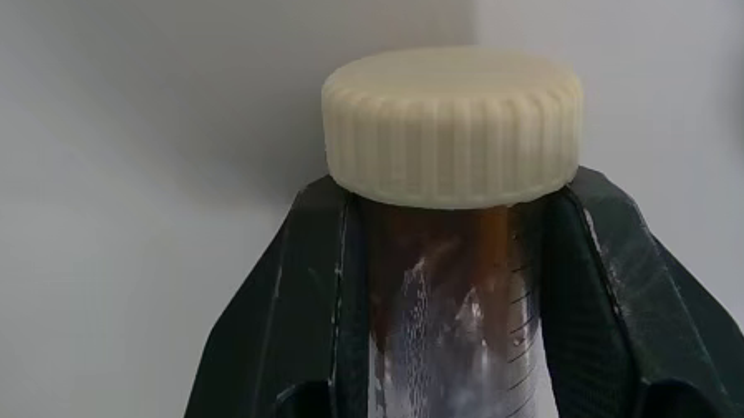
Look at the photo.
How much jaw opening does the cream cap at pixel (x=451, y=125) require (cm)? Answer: That'd be about 3.2 centimeters.
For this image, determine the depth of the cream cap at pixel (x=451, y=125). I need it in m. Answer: 0.071 meters or so.
